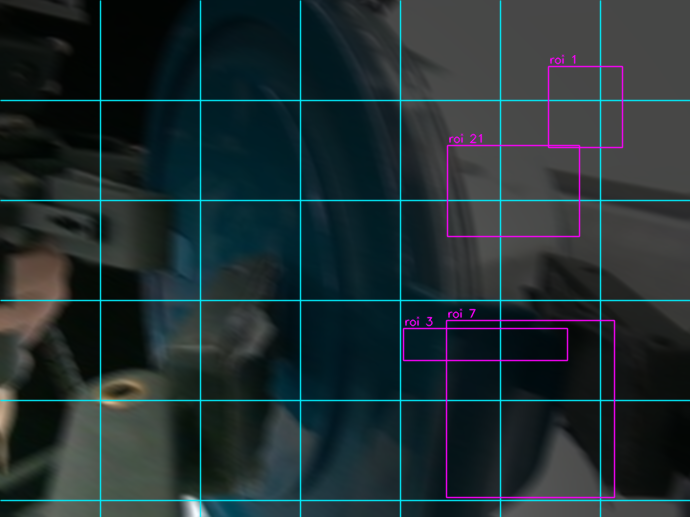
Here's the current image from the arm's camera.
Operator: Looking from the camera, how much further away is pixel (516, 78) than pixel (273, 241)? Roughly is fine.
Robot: 19 inches
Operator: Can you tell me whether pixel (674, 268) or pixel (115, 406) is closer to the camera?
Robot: Pixel (115, 406)
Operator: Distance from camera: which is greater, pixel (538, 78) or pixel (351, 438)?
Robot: Pixel (538, 78)
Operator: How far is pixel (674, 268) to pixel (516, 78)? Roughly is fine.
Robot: 13 inches
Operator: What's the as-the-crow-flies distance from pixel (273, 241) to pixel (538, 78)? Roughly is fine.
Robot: 22 inches
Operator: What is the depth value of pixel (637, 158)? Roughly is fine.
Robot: 17 inches
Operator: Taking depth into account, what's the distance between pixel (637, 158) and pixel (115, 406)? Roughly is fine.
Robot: 18 inches
